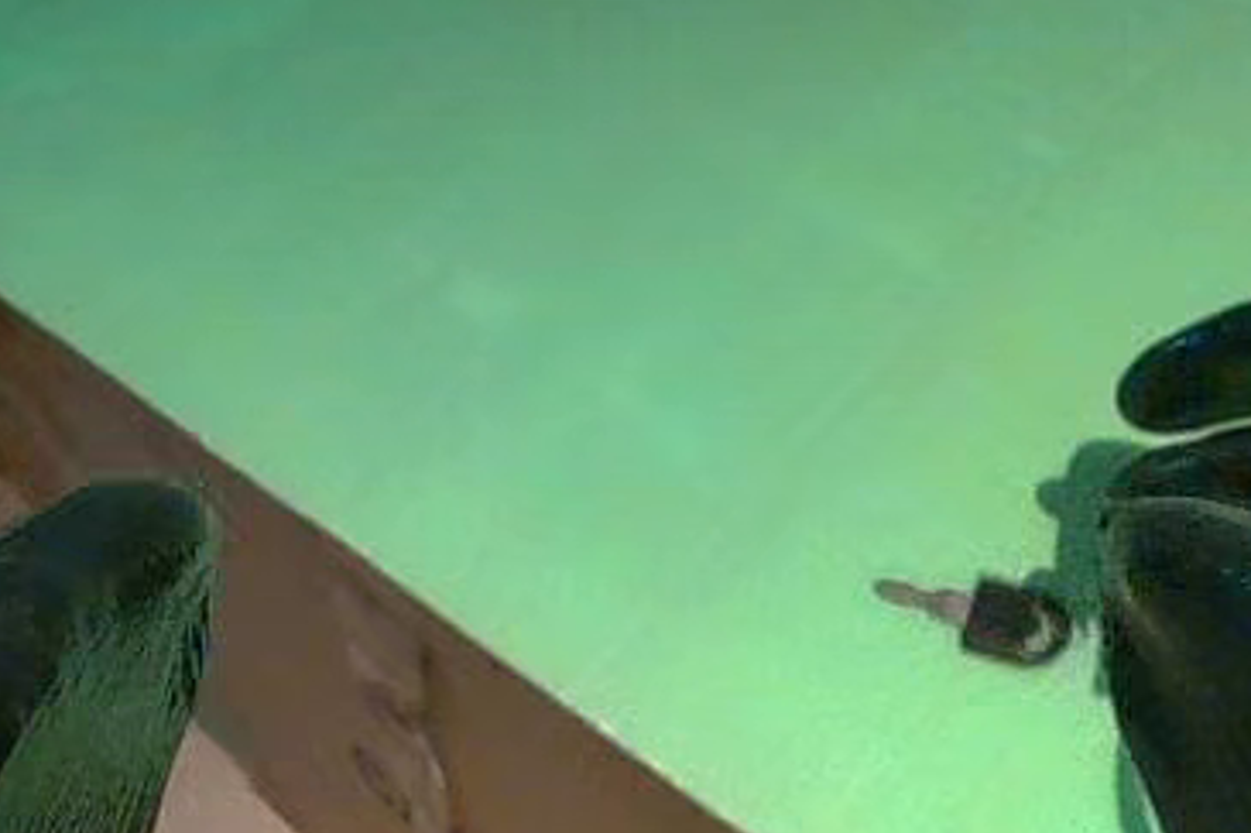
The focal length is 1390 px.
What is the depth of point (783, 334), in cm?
37.6
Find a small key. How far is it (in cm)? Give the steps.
Location: (1012, 622)
Endpoints: (875, 584), (1066, 639)
Size in the image = sqrt((1066 - 875)**2 + (639 - 584)**2) = 199 px
Physical size ~ 4.3 cm
Distance from the camera = focal length * physical size / size in the image = 1390 * 4.3 / 199 = 30.0 cm
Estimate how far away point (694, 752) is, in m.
0.299
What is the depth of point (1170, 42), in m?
0.450
